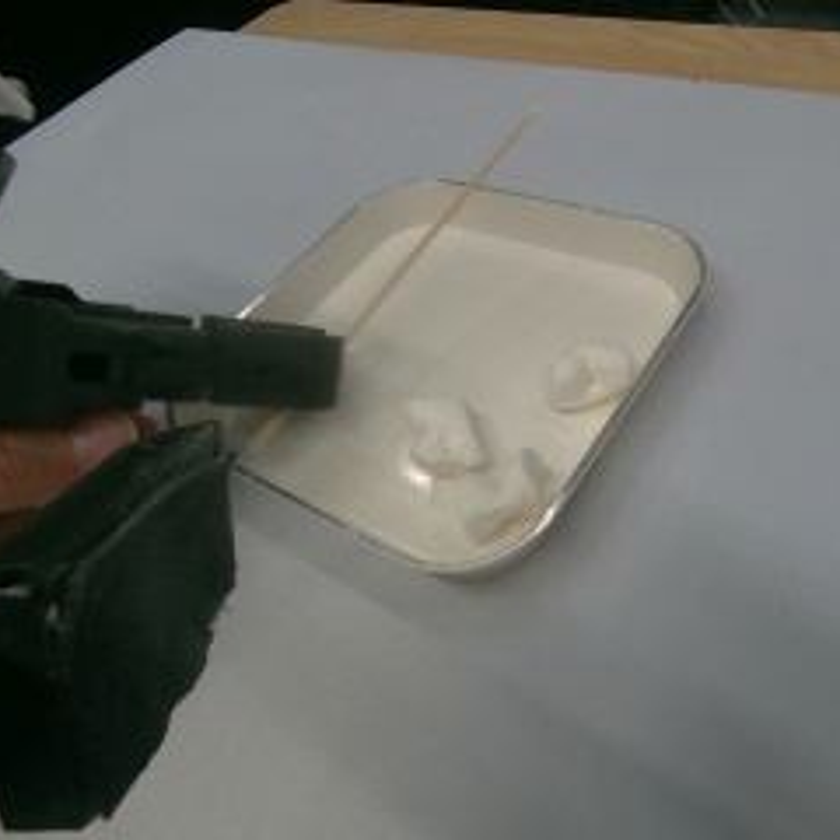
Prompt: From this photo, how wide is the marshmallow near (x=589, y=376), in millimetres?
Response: 27

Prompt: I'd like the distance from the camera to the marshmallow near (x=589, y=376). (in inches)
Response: 9.4

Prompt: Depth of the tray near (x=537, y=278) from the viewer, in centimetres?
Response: 28.7

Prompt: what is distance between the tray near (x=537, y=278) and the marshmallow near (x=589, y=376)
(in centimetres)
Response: 6.3

